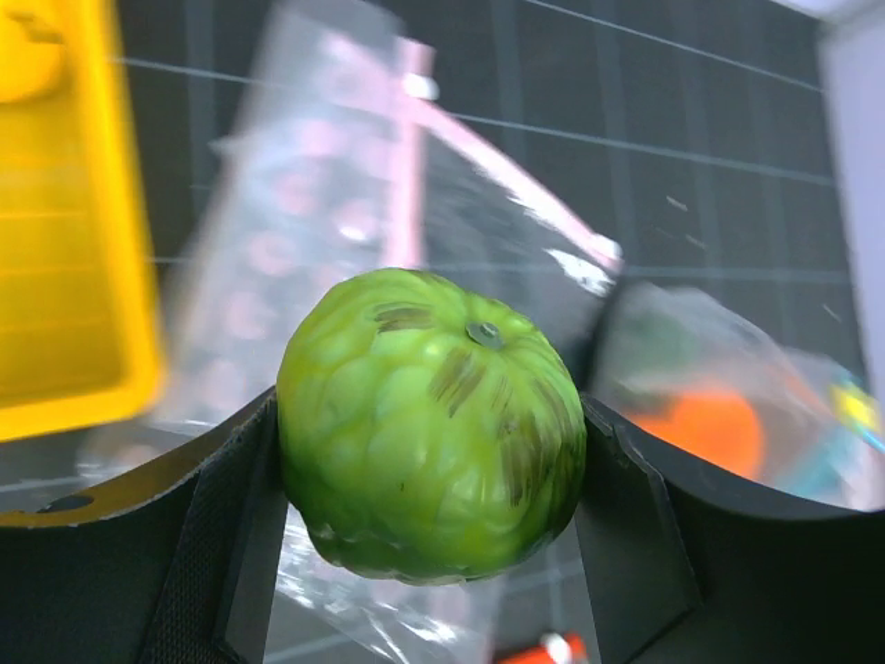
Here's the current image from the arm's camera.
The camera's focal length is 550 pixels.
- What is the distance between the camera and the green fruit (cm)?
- 9.6 centimeters.
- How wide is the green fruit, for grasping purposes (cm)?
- 6.3 centimeters.
